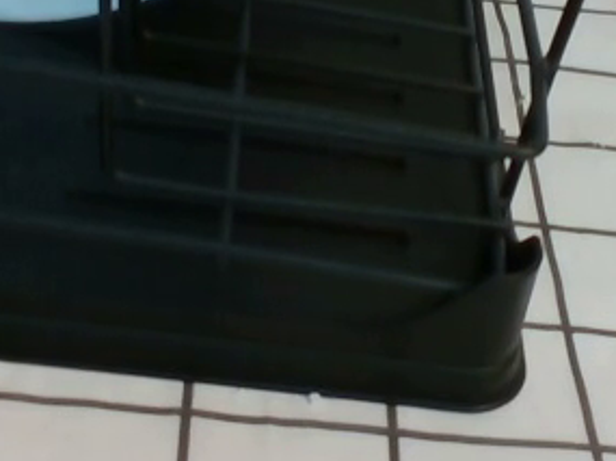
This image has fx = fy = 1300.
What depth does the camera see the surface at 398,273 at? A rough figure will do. Approximately 34 cm
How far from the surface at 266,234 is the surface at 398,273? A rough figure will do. Approximately 4 cm
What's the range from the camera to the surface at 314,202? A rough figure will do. Approximately 36 cm
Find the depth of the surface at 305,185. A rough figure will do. Approximately 37 cm
